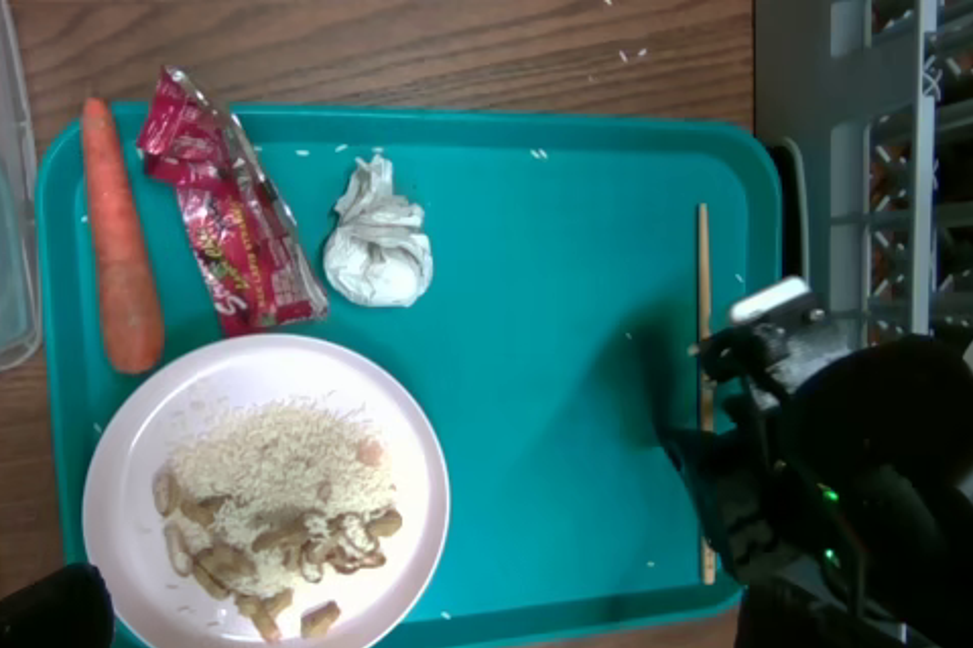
Q1. Turned upside down, would this picture show the carrot at (124, 277) on the gripper's right?
A1. yes

Q2. If the gripper slid straight sideways into the carrot at (124, 277), which side of the carrot at (124, 277), as the camera sees it, would take the hit, left or right?
A2. right

